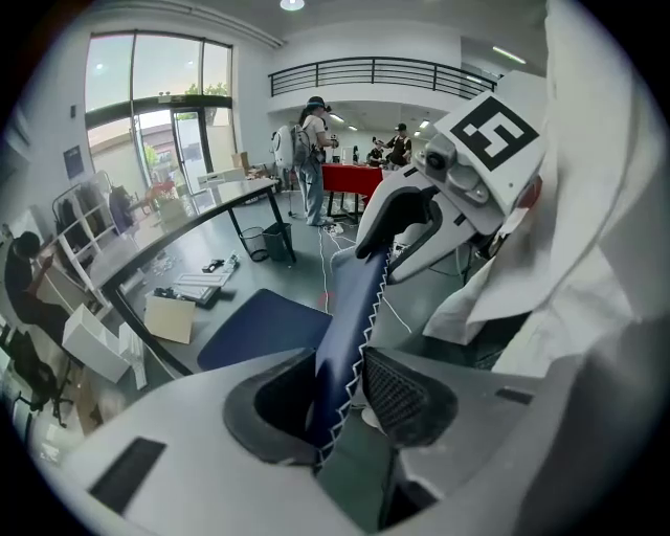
Query: What's the depth to the spot at pixel 302,215 in m? Answer in JSON.
Result: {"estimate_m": 2.4}
Query: What's the depth to the curved table @ 199,220 in m? Answer in JSON.
Result: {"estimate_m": 0.5}
Query: What's the depth to the spot at pixel 269,208 in m? Answer in JSON.
Result: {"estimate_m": 2.8}
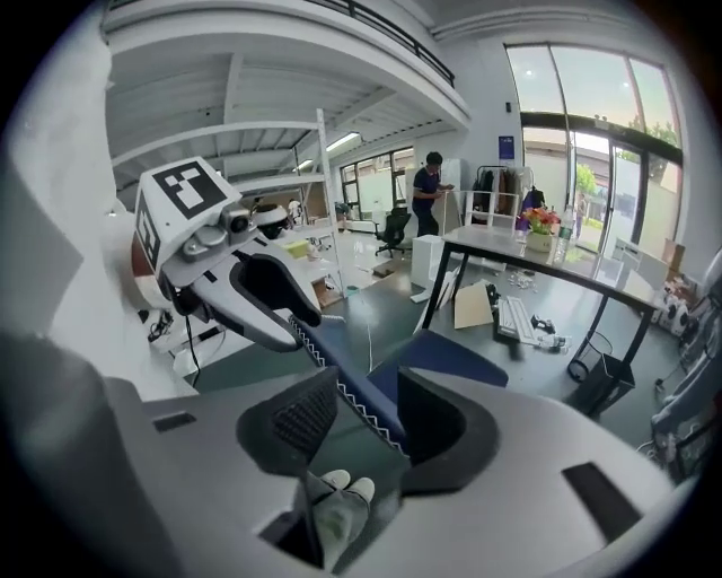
Query: What's the depth to the spot at pixel 345,315 in m? Answer in JSON.
Result: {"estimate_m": 1.5}
Query: What's the depth to the spot at pixel 470,326 in m? Answer in JSON.
Result: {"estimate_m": 1.2}
Query: What's the depth to the spot at pixel 375,191 in m? Answer in JSON.
Result: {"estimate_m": 5.4}
